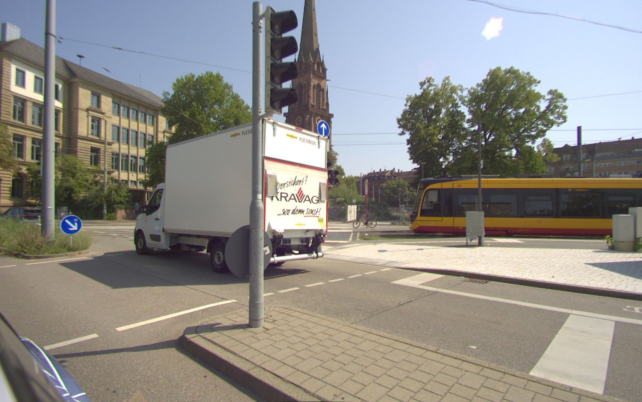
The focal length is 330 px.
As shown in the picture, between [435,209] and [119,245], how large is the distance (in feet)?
52.8

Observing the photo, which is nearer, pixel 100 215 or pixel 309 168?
pixel 309 168

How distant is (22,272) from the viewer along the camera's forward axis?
7.87m

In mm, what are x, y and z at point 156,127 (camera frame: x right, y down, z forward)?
(-29760, -13035, 62260)

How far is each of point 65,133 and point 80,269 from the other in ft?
167

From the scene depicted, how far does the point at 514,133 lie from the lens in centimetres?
4502

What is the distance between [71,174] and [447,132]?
50.3 metres

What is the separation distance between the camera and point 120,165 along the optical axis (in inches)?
2170

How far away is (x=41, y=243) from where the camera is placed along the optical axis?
1010 centimetres

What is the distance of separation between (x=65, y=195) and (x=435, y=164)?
47.1 m

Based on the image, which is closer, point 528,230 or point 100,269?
point 100,269

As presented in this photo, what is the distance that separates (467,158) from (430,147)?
8.39 metres

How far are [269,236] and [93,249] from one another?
8350mm

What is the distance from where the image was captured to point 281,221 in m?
6.17

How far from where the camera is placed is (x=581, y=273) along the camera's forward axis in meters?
7.49

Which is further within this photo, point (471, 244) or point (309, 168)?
point (471, 244)

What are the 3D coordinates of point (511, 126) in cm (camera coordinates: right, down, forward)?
(2633, -964, 4499)

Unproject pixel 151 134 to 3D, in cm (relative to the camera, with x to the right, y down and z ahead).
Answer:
(-3028, -1176, 6160)

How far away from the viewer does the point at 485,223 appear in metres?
12.2

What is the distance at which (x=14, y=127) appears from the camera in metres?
40.9

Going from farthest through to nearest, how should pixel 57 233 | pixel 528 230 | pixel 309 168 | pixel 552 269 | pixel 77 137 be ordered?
1. pixel 77 137
2. pixel 528 230
3. pixel 57 233
4. pixel 552 269
5. pixel 309 168

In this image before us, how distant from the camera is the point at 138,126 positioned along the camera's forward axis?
192 ft

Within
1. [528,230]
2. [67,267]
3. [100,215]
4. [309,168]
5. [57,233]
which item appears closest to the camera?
[309,168]
